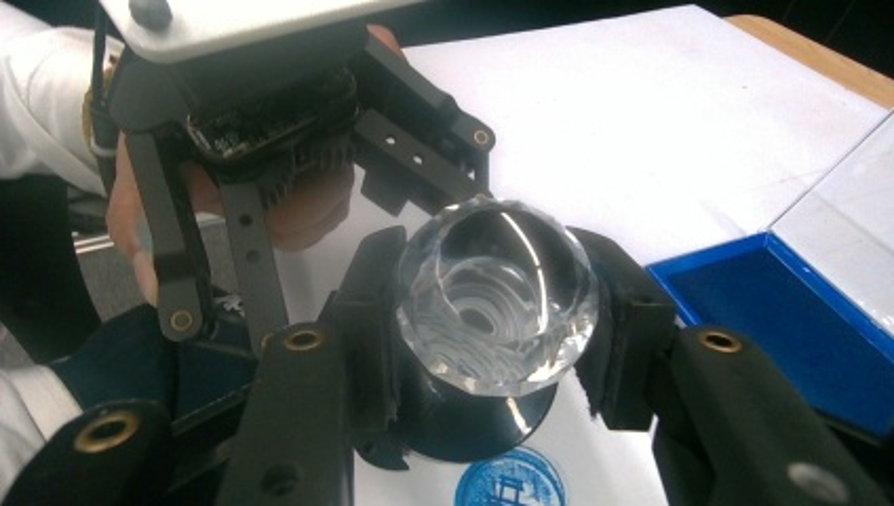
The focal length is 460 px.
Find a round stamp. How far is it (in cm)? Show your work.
Position in the image: (517, 479)
Edge pixels: (462, 476), (559, 476)
Apparent span = 559 - 462 = 97 px
True span ≈ 4.0 cm
Distance = focal length × true span / apparent span = 460 × 4.0 / 97 = 19.0 cm
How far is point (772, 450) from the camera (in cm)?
4.9
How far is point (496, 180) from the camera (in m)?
0.312
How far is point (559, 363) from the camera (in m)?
0.072
